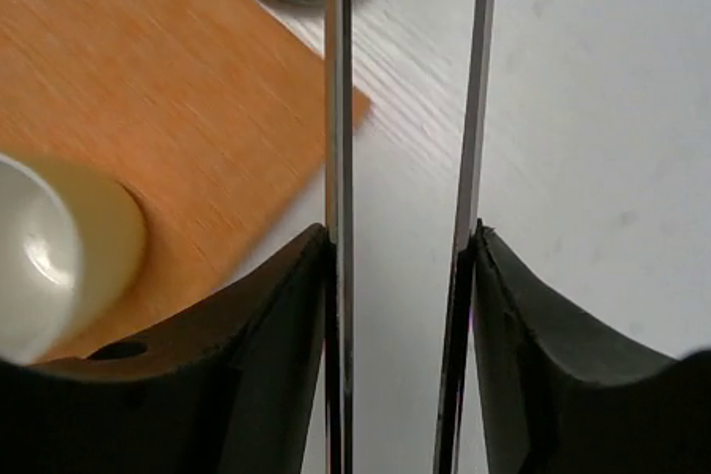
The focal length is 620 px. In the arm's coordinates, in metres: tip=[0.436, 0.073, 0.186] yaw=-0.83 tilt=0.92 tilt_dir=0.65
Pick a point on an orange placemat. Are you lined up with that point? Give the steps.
Orange placemat: pixel (84, 35)
Going straight down, the gripper lands at: (378, 211)
Error right in the image ≈ -0.144 m
Error up in the image ≈ 0.086 m
Image right, in the arm's axes = (cos(yaw), sin(yaw)) = (cos(-0.83), sin(-0.83)) = (0.675, -0.738)
Image up, in the arm's axes = (-sin(yaw), cos(yaw)) = (0.738, 0.675)
Move = error right · image right + error up · image up = -0.144 · (0.675, -0.738) + 0.086 · (0.738, 0.675) = (-0.034, 0.164) m
Target = tip + move = (0.436, 0.073) + (-0.034, 0.164) = (0.402, 0.237) m
Distance to move = √((-0.034)² + 0.164²) = 0.167 m
Lined up (within 0.02 m)? 0.167 ≥ 0.02, so no
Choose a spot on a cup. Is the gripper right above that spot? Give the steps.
Cup: pixel (32, 239)
Going straight down, the gripper lands at: (378, 211)
Error right in the image ≈ -0.157 m
Error up in the image ≈ -0.011 m
Image right, in the arm's axes = (cos(yaw), sin(yaw)) = (cos(-0.83), sin(-0.83)) = (0.675, -0.738)
Image up, in the arm's axes = (-sin(yaw), cos(yaw)) = (0.738, 0.675)
Move = error right · image right + error up · image up = -0.157 · (0.675, -0.738) + (-0.011) · (0.738, 0.675) = (-0.114, 0.108) m
Target = tip + move = (0.436, 0.073) + (-0.114, 0.108) = (0.322, 0.181) m
Distance to move = √((-0.114)² + 0.108²) = 0.157 m
Lined up (within 0.02 m)? 0.157 ≥ 0.02, so no
